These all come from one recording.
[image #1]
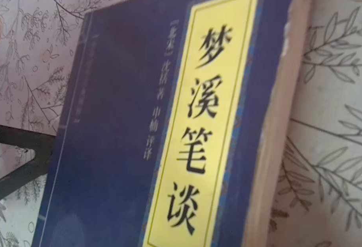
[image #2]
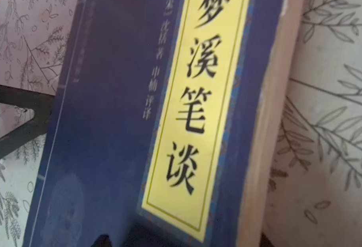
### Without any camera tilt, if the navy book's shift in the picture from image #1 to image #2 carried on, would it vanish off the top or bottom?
top

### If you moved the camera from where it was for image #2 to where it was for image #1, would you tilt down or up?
up

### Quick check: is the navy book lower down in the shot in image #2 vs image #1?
no

